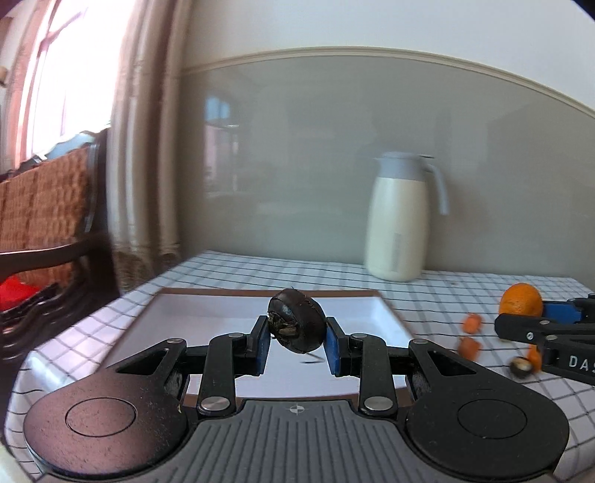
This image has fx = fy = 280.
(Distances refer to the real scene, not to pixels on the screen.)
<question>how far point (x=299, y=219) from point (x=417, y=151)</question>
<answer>34.1 centimeters</answer>
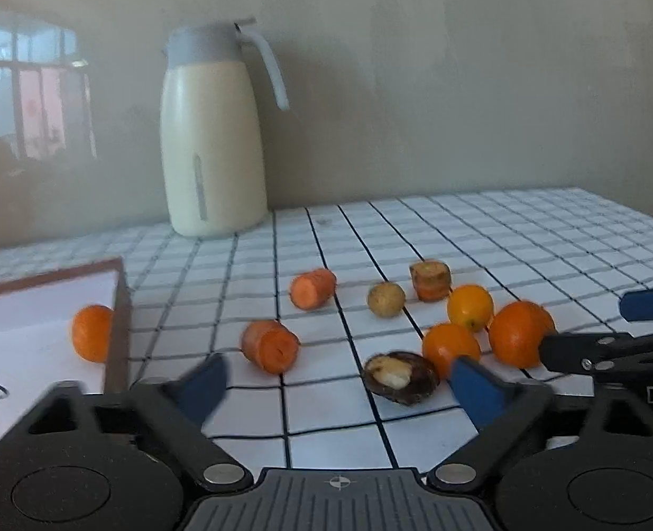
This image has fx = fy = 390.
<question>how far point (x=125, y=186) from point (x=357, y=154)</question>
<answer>36.0 centimeters</answer>
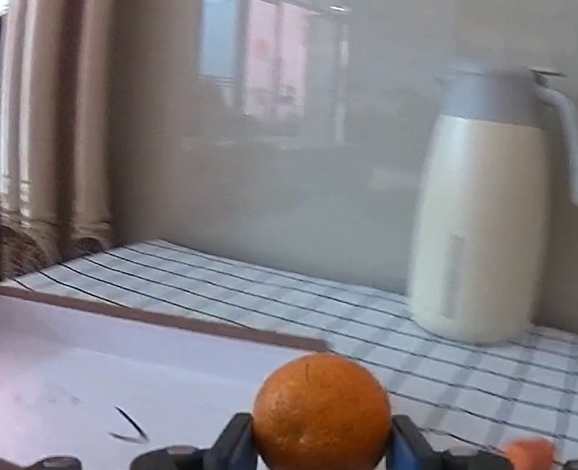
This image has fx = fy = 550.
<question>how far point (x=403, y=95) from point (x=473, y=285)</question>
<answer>25.4 centimeters</answer>
